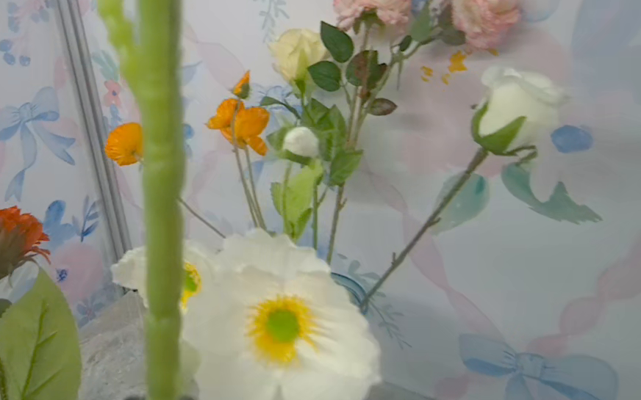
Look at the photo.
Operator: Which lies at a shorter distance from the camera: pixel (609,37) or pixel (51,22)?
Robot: pixel (609,37)
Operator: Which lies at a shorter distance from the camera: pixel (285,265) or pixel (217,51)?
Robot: pixel (285,265)
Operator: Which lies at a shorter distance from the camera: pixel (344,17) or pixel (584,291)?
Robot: pixel (344,17)
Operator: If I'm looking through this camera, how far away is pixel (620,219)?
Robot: approx. 0.585 meters
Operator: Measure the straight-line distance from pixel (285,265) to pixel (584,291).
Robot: approx. 0.526 meters
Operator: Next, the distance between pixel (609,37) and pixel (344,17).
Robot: approx. 0.222 meters
